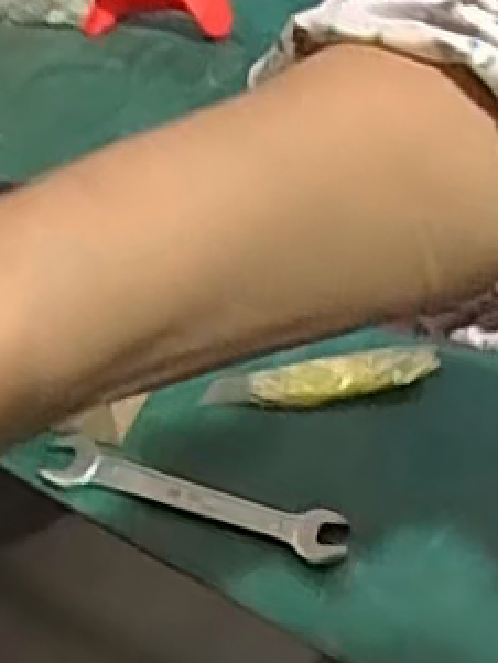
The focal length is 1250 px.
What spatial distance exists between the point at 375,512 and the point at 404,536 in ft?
0.055

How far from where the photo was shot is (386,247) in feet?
0.845

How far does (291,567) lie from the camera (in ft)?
1.666

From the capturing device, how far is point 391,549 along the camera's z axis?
0.517 m

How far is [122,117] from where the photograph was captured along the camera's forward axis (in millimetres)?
738

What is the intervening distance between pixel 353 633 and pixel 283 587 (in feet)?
0.113

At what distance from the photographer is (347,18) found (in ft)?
0.862

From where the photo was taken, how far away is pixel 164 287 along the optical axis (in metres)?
0.225

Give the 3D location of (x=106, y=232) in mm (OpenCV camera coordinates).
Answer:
(-24, -17, 221)

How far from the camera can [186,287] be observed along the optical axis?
0.227m

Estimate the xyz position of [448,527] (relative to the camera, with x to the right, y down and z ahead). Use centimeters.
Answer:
(8.5, 8.3, 52.2)

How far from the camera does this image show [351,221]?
0.248 metres

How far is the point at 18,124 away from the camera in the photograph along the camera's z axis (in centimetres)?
72.3

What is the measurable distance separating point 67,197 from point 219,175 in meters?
0.029

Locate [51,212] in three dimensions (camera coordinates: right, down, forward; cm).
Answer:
(-3.3, -2.0, 21.7)
